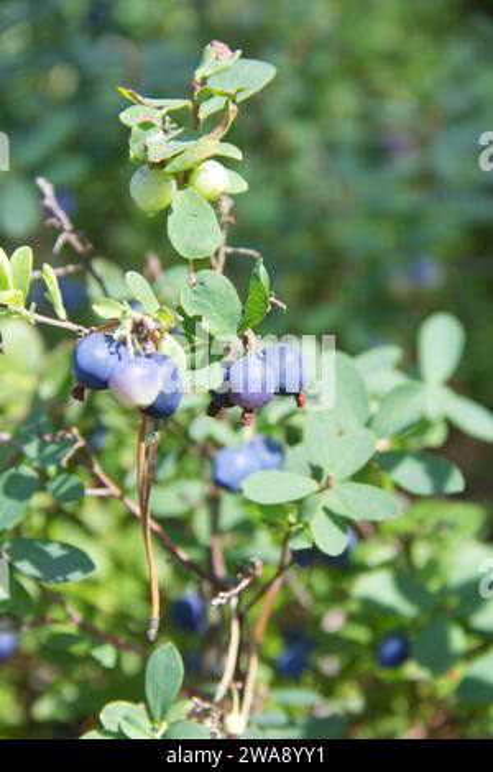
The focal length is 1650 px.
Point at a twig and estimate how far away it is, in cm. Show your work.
Location: (262, 628)
Edges: (245, 723), (286, 539)
Span in pixels = √((286 − 245)² + (723 − 539)²) = 189 px
Physical span ≈ 4.5 cm
Distance = focal length × physical span ÷ span in pixels = 1650 × 4.5 ÷ 189 = 39.3 cm
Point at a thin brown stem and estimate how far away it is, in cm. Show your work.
Location: (147, 519)
Edges: (142, 416), (155, 638)
Span in pixels = √((155 − 142)² + (638 − 416)²) = 222 px
Physical span ≈ 4.7 cm
Distance = focal length × physical span ÷ span in pixels = 1650 × 4.7 ÷ 222 = 34.9 cm
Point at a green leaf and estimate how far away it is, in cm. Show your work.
Location: (50, 560)
Edges: (7, 551), (92, 569)
Span in pixels = √((92 − 7)² + (569 − 551)²) = 87 px
Physical span ≈ 2.0 cm
Distance = focal length × physical span ÷ span in pixels = 1650 × 2.0 ÷ 87 = 37.9 cm
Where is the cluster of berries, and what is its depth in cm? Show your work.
Location: (129, 375)
Edges: (74, 352), (179, 399)
Span in pixels = √((179 − 74)² + (399 − 352)²) = 115 px
Physical span ≈ 2.2 cm
Distance = focal length × physical span ÷ span in pixels = 1650 × 2.2 ÷ 115 = 31.6 cm
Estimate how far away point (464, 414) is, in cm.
43.3
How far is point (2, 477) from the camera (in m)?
0.377
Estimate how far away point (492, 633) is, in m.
0.433
